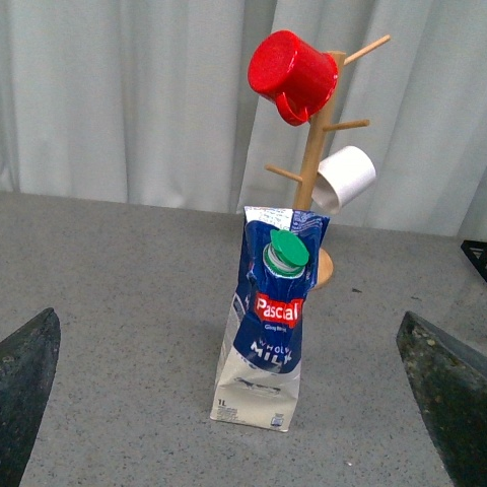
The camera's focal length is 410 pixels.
Which way must you shift to be aligned with the red mug at (x=293, y=75): left or right? right
What is the lateral distance, with direction, from the gripper tips to the milk carton at (x=260, y=364) (m)? Count right as positive. 0.044
From the hand camera, give the red mug at (x=293, y=75)'s vertical offset from the gripper centerline. Give it in m. Use signs: + is down. -0.017
Vertically, in the tool's frame, how far is it from the tool tip's line to the milk carton at (x=260, y=364) (m)? Positive means down. 0.159
Compute the distance along the gripper's forward axis from the finger tips to the red mug at (x=293, y=75). Give it in m. 0.350
If we only count the gripper's forward direction, how far is the milk carton at (x=260, y=364) from the fingertips (m)? 0.141
